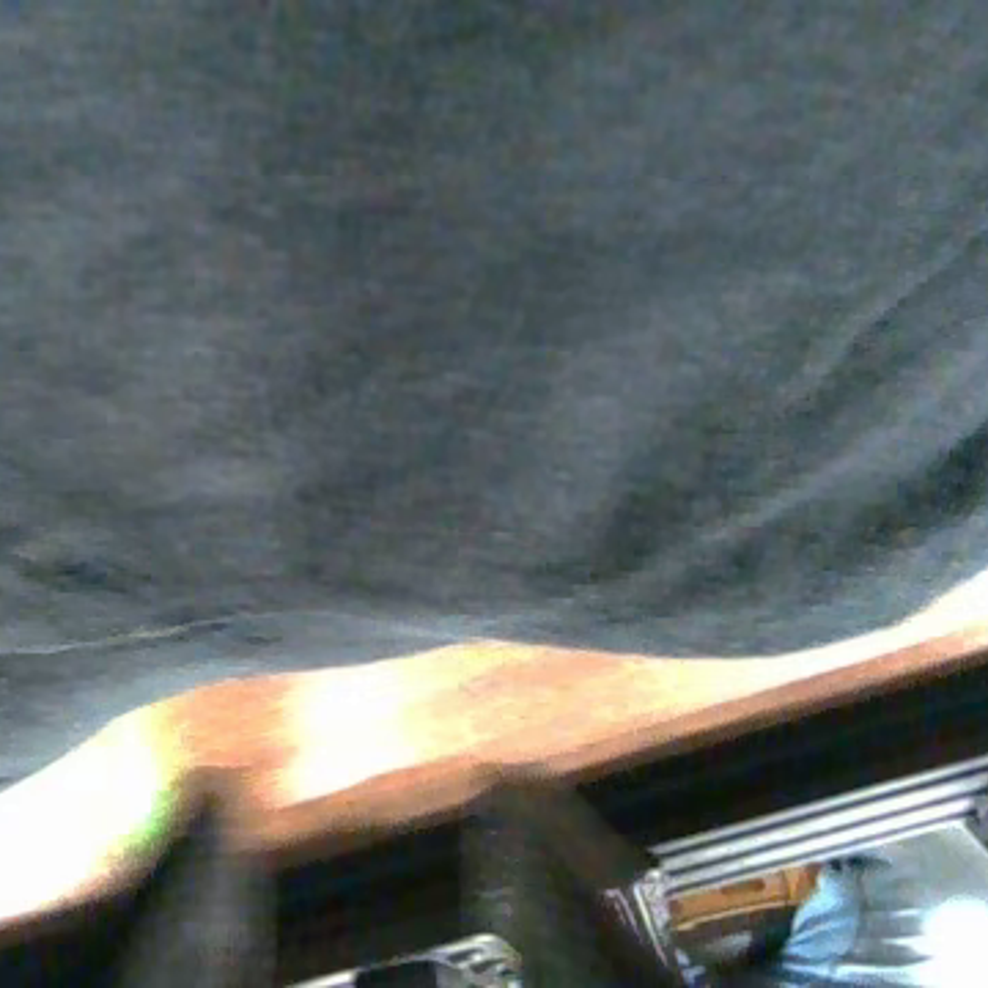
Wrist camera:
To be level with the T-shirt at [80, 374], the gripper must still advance 0.5 in.
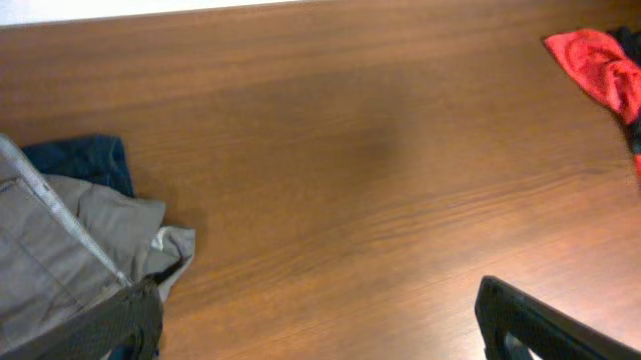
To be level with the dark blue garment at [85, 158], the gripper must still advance 10.9 in.
